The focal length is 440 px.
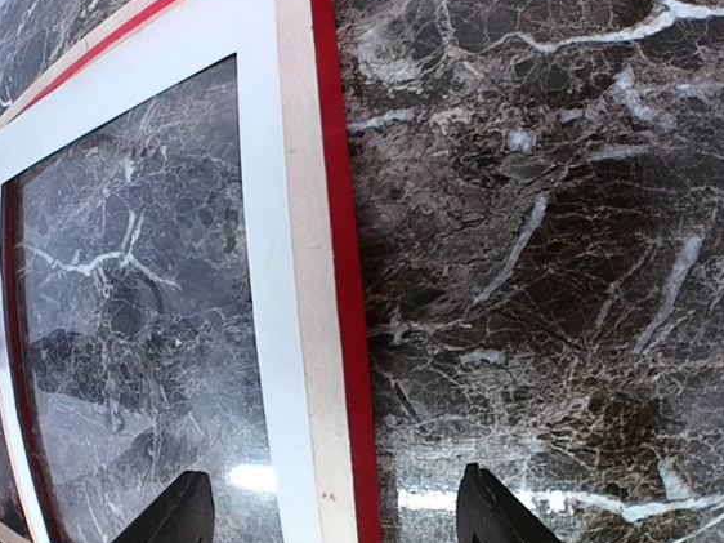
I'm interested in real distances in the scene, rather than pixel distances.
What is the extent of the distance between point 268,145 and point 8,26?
1.524ft

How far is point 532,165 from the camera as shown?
0.14 meters

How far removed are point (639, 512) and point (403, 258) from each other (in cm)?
12.5

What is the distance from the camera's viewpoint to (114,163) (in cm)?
22.2

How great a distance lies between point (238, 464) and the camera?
0.605 feet

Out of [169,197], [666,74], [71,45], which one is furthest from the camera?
[71,45]

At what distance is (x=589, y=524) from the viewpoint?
0.406ft

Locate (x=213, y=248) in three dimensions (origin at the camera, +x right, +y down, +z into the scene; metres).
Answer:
(-0.066, -0.010, 0.188)

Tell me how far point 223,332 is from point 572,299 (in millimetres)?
141

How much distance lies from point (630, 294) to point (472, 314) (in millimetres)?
53

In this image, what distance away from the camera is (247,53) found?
170 millimetres

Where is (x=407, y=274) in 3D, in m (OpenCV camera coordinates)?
(0.016, 0.001, 0.153)

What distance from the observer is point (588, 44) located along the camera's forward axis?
12.4 centimetres

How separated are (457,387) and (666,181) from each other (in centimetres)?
9.8

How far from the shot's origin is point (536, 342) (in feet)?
0.44

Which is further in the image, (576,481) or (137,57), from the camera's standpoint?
(137,57)

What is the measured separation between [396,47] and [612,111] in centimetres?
8.2

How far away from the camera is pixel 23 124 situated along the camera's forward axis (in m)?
0.26

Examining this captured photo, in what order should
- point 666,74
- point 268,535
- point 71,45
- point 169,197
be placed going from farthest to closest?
1. point 71,45
2. point 169,197
3. point 268,535
4. point 666,74

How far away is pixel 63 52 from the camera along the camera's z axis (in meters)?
0.26

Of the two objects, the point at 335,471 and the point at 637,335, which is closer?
the point at 637,335

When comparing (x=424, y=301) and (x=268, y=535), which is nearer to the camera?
(x=424, y=301)

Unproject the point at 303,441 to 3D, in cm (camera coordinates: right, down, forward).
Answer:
(-2.1, 6.3, 15.4)
